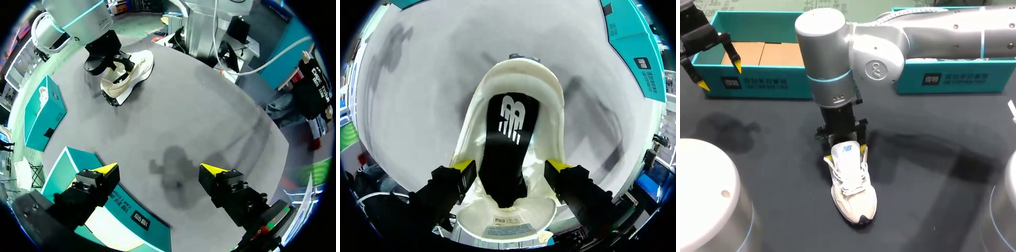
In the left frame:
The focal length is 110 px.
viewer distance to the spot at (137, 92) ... 41 cm
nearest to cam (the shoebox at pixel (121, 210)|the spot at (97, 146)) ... The shoebox at pixel (121, 210)
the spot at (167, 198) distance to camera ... 29 cm
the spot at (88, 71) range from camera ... 21 cm
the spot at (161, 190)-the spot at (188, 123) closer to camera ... The spot at (161, 190)
